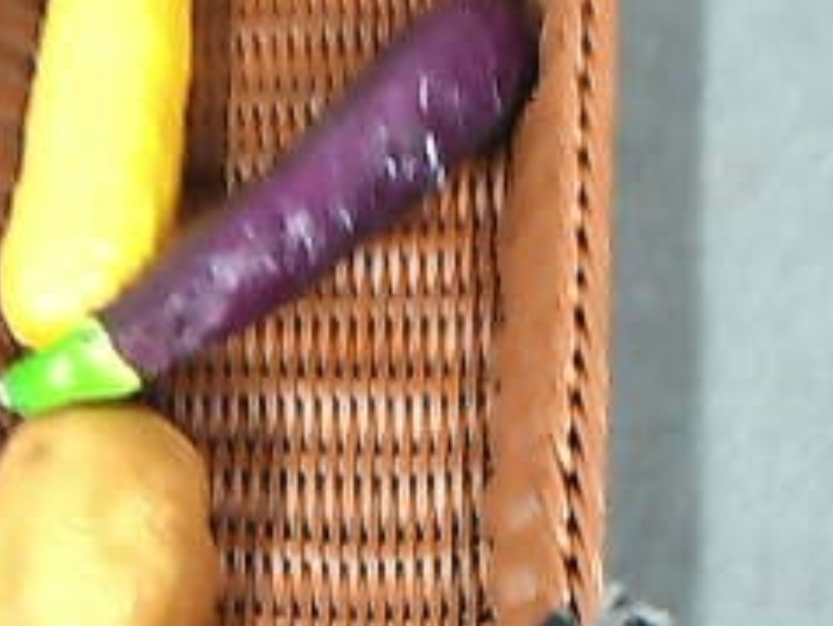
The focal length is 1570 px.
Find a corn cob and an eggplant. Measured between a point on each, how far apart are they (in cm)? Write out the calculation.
Corn cob: pixel (99, 173), depth ≈ 41.8 cm
Eggplant: pixel (309, 204), depth ≈ 40.6 cm
Gap in the image plane ≈ 5.8 cm
Depth gap = 41.8 - 40.6 = 1.2 cm
Distance = √(gap in the image plane² + depth gap²) = √(5.8² + 1.2²) = 5.9 cm
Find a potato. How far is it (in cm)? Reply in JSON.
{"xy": [89, 585], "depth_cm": 37.6}
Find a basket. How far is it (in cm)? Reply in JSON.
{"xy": [579, 141], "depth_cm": 40.0}
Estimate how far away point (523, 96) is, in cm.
43.3
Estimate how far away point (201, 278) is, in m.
0.40
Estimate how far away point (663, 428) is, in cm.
44.6
